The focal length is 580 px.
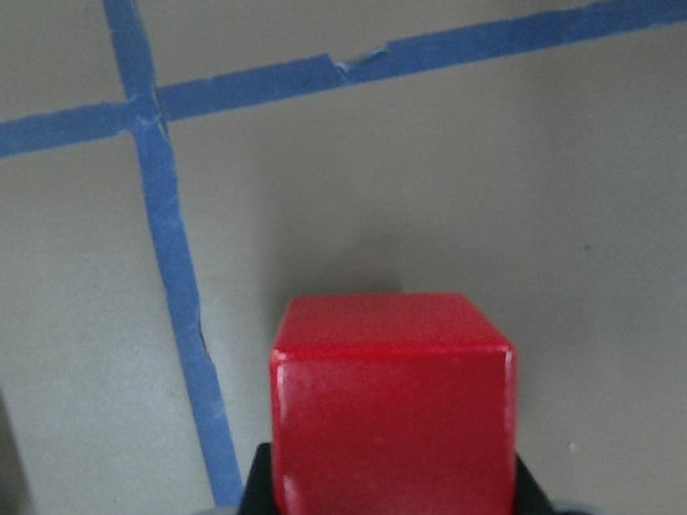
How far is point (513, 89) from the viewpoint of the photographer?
165mm

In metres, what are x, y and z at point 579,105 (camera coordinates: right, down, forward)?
(0.068, -0.044, 0.166)

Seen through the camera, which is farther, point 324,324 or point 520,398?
point 520,398

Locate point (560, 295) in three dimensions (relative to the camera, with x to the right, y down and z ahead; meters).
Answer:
(0.065, 0.011, 0.174)

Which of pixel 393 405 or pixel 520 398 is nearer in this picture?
pixel 393 405

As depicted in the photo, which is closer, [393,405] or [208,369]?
[393,405]

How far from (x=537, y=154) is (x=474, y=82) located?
2.8cm

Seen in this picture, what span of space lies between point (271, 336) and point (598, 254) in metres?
0.101

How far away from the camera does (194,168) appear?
0.166 m

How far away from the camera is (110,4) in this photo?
15.9 cm

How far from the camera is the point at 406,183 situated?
0.168 m

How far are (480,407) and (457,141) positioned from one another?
8.2cm

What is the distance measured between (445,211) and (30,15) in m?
0.129

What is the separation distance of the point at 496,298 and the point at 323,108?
2.99 inches

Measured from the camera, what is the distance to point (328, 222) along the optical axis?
16.9 cm

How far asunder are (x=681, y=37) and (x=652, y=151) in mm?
33

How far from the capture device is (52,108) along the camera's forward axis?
0.163 metres

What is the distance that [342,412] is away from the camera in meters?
0.114

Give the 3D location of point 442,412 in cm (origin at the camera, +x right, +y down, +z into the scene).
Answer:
(2.0, 3.1, 11.5)

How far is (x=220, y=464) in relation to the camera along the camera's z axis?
0.178 metres

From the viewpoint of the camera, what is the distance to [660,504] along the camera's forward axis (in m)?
0.183
